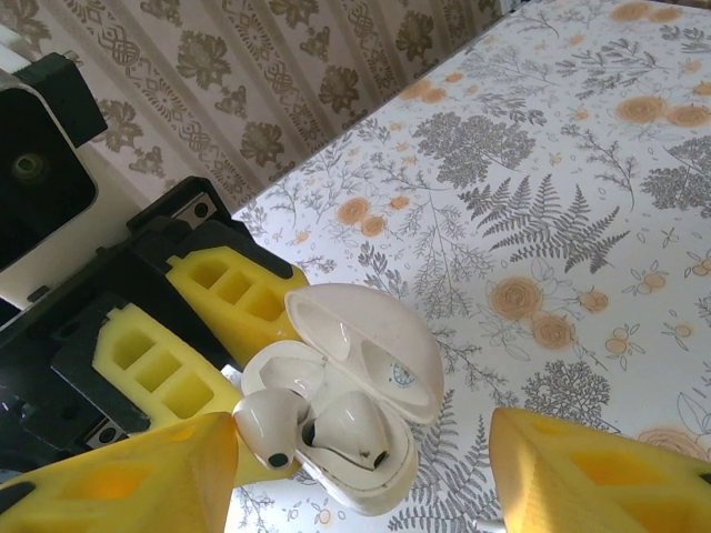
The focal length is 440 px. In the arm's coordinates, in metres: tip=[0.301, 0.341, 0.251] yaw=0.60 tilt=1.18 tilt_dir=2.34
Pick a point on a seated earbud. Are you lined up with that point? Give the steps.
Seated earbud: pixel (353, 428)
Where the gripper would land if it went straight down: (364, 431)
Error right in the picture ≈ 0.000 m
Error up in the picture ≈ -0.001 m
Picture right, in the arm's axes = (cos(yaw), sin(yaw)) = (cos(0.60), sin(0.60)) = (0.825, 0.565)
Picture up, in the arm's axes = (-sin(yaw), cos(yaw)) = (-0.565, 0.825)
Move = error right × picture right + error up × picture up = 0.000 × (0.825, 0.565) + (-0.001) × (-0.565, 0.825) = (0.001, -0.001) m
Goal = tip + move = (0.301, 0.341) + (0.001, -0.001) = (0.302, 0.340) m
Distance to move = √(0.001² + (-0.001)²) = 0.001 m
Lined up (within 0.02 m)? 0.001 < 0.02, so yes
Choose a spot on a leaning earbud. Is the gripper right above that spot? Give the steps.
Leaning earbud: pixel (270, 420)
Where the gripper would land if it went straight down: (364, 431)
Error right in the picture ≈ -0.014 m
Error up in the picture ≈ -0.001 m
Picture right, in the arm's axes = (cos(yaw), sin(yaw)) = (cos(0.60), sin(0.60)) = (0.825, 0.565)
Picture up, in the arm's axes = (-sin(yaw), cos(yaw)) = (-0.565, 0.825)
Move = error right × picture right + error up × picture up = -0.014 × (0.825, 0.565) + (-0.001) × (-0.565, 0.825) = (-0.011, -0.009) m
Goal = tip + move = (0.301, 0.341) + (-0.011, -0.009) = (0.290, 0.332) m
Distance to move = √((-0.011)² + (-0.009)²) = 0.014 m
Lined up (within 0.02 m)? 0.014 < 0.02, so yes
